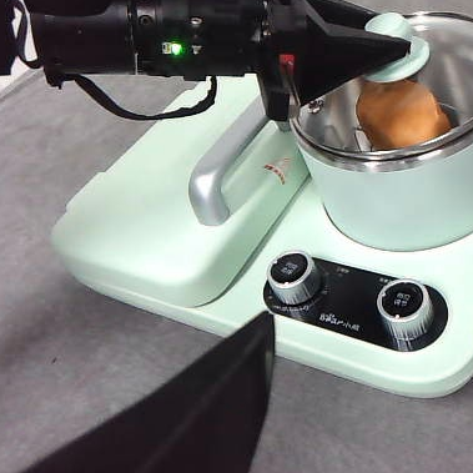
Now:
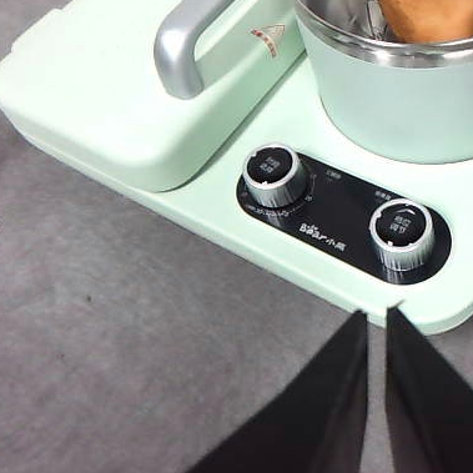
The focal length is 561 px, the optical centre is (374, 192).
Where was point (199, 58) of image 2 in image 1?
[224, 191]
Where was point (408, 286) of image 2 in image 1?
[417, 351]
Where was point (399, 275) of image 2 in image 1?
[408, 343]
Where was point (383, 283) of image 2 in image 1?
[396, 353]
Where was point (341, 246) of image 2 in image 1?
[356, 327]
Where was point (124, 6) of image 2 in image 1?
[158, 162]
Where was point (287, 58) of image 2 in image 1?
[295, 183]
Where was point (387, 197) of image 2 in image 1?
[389, 281]
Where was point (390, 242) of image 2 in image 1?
[396, 315]
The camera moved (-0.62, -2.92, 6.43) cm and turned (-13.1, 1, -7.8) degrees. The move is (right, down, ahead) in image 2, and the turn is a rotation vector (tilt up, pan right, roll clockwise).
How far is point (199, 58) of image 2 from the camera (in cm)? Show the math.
Same point in image 1: (224, 191)
Lens distortion: small
Without the rotation = (224, 191) rotated by (13.1, -1, 7.8) degrees = (219, 38)
Parallax in x = 219 - 199 = 20 px
Pixels from centre = 219 - 374 = -155 px
Depth = (focal length * move right - pixels from centre * move ahead) / parallax = (561 * (-0.62) - (-155) * 6.43) / 20 = (-347.82 - (-996.65)) / 20 = 648.83 / 20 = 32.4 cm
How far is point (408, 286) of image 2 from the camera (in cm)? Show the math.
Same point in image 1: (417, 351)
Lens distortion: small
Without the rotation = (417, 351) rotated by (13.1, -1, 7.8) degrees = (393, 222)
Parallax in y = 222 - 286 = -64 px
Pixels from centre = 222 - 192 = 30 px
Depth = (focal length * move down - pixels from centre * move ahead) / parallax = (561 * (-2.92) - 30 * 6.43) / (-64) = (-1638.12 - 192.9) / (-64) = -1831.02 / (-64) = 28.6 cm
